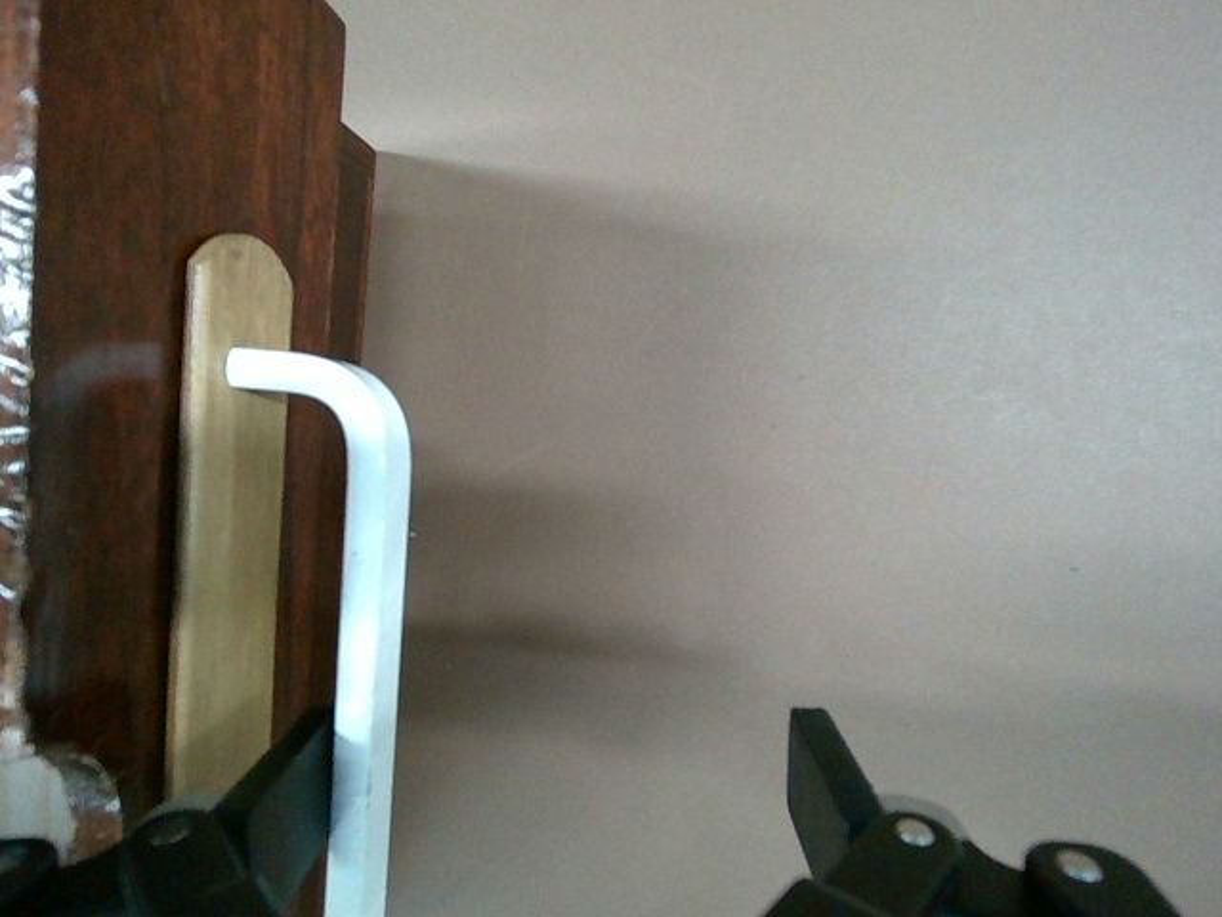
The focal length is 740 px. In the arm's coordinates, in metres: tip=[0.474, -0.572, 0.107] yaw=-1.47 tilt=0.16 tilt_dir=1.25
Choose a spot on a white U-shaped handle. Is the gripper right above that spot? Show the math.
White U-shaped handle: at (354, 392)
Where the gripper would land: (635, 625)
Offset right in the image ≈ -0.031 m
Offset up in the image ≈ 0.078 m
Image right, in the arm's axes = (cos(yaw), sin(yaw)) = (cos(-1.47), sin(-1.47)) = (0.101, -0.995)
Image up, in the arm's axes = (-sin(yaw), cos(yaw)) = (0.995, 0.101)
Move = offset right * image right + offset up * image up = -0.031 * (0.101, -0.995) + 0.078 * (0.995, 0.101) = (0.074, 0.039) m
Target = tip + move = (0.474, -0.572) + (0.074, 0.039) = (0.548, -0.533) m
Distance to move = sqrt(0.074^2 + 0.039^2) = 0.084 m
Lined up (within 0.02 m)? 0.084 >= 0.02, so no
